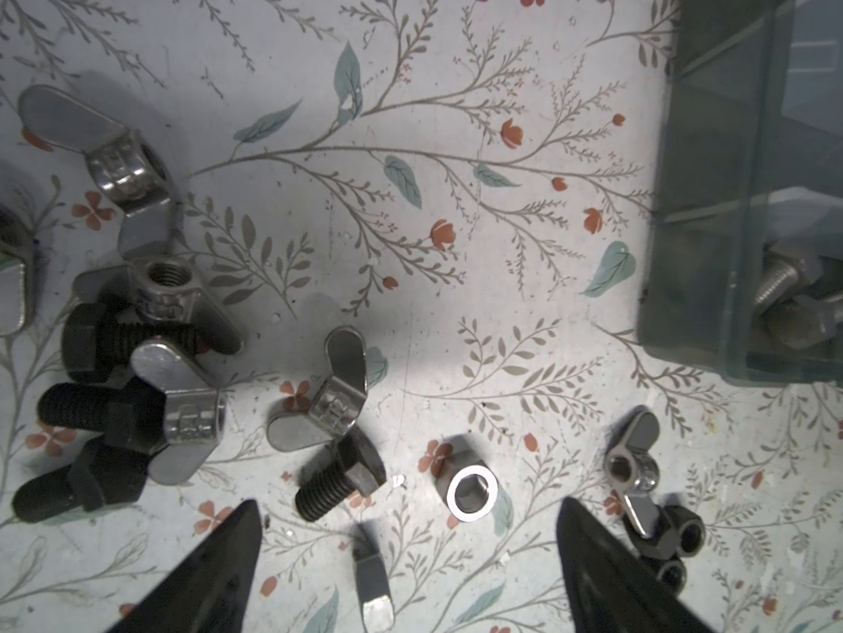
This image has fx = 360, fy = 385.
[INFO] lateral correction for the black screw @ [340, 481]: Left
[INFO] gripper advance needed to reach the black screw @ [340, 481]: 3.4 centimeters
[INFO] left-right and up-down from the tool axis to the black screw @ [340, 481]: Left by 2.5 centimeters, down by 2.6 centimeters
